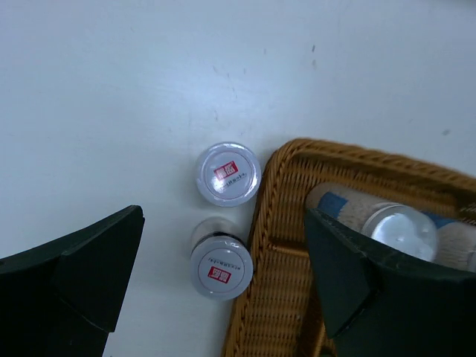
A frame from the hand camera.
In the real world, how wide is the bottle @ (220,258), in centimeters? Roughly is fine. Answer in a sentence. The width of the bottle @ (220,258) is 6cm.
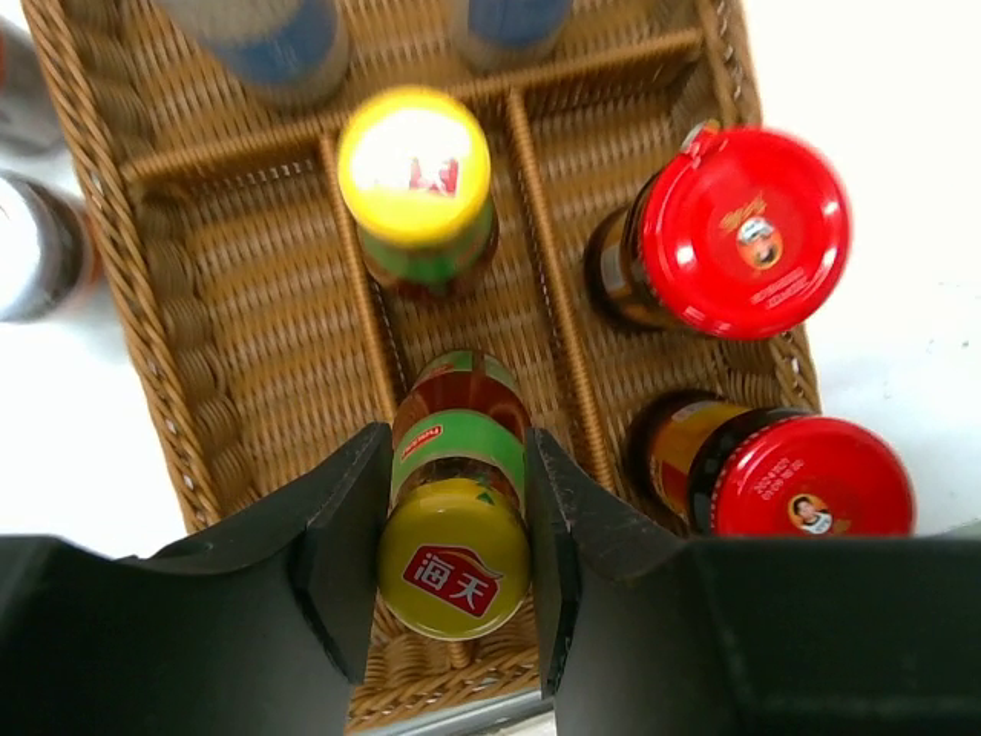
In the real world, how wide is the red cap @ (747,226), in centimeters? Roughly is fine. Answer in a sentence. The width of the red cap @ (747,226) is 6cm.
